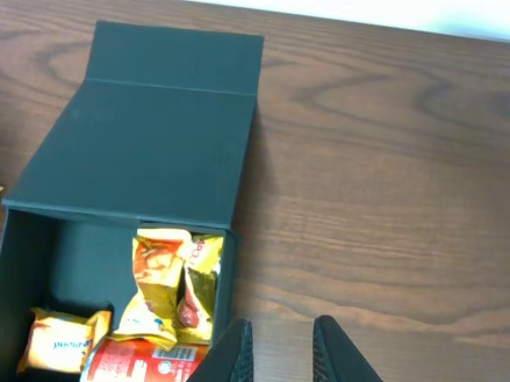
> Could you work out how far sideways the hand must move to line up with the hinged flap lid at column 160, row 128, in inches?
Left 4.9in
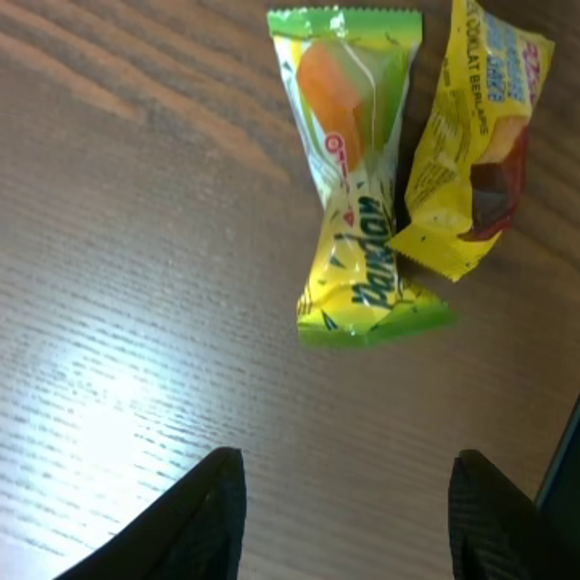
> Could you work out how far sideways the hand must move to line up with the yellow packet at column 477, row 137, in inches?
Right 1.9in
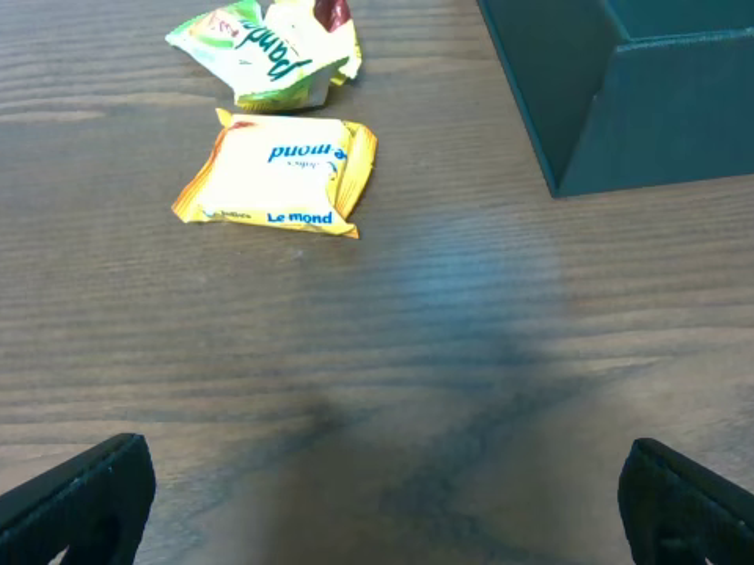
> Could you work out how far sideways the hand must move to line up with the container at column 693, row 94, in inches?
Right 4.4in
